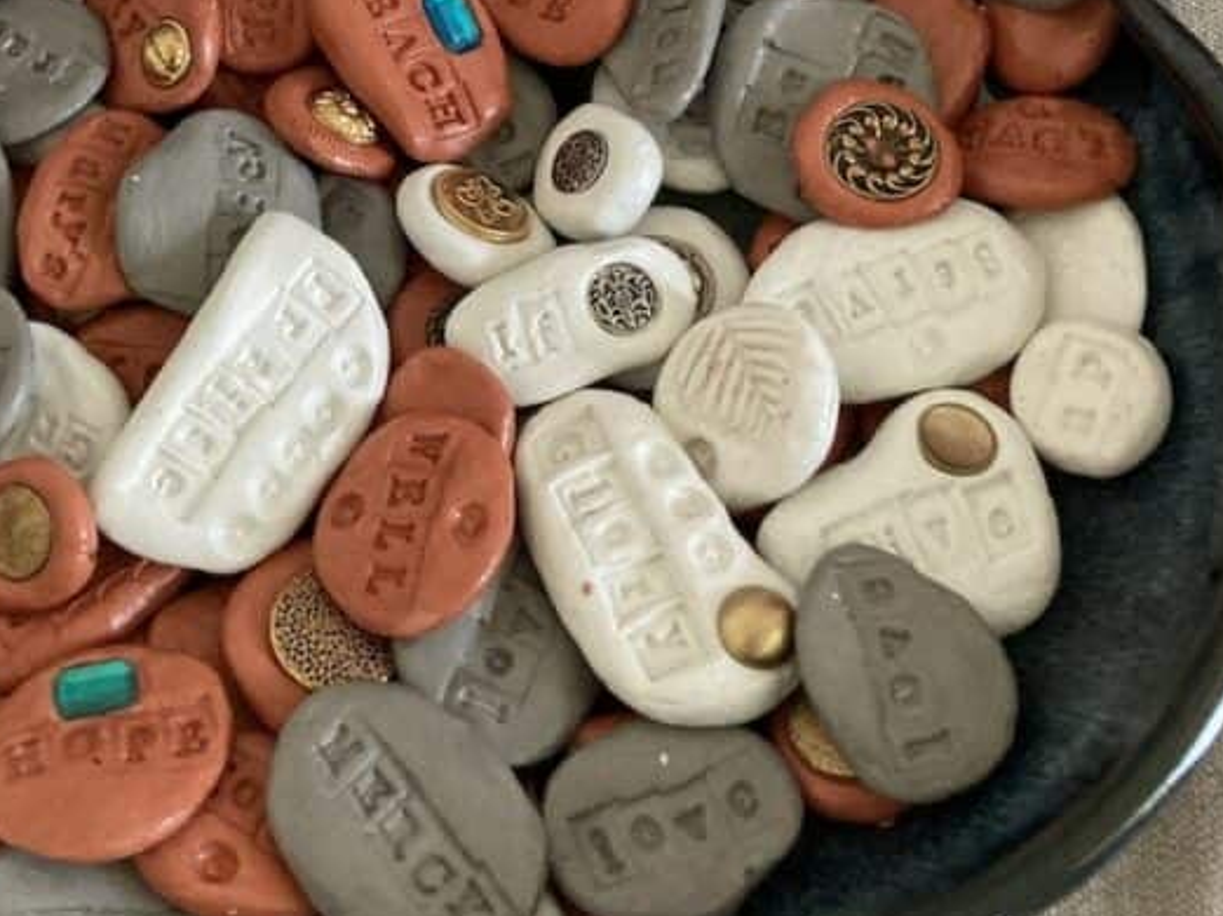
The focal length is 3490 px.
Would the white clay token @ (x=252, y=405) make it through a 2 centimeters-wide passage? Answer yes or no. Answer: no
